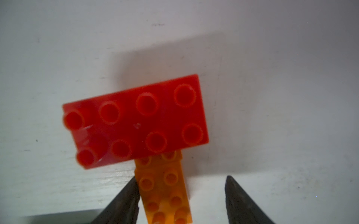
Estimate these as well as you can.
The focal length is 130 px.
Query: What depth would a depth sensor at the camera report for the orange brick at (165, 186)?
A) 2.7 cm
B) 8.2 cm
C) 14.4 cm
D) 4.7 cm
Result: B
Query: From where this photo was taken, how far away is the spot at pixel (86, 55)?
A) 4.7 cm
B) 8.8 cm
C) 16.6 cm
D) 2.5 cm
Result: B
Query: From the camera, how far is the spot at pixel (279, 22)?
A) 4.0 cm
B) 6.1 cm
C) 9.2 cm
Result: C
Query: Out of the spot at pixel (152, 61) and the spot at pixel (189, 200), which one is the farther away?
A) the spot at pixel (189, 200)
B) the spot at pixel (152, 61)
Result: A
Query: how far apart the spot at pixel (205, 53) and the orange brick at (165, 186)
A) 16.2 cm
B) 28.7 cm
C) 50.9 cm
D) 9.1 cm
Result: D
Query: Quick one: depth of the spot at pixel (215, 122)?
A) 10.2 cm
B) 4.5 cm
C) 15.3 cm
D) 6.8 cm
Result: A
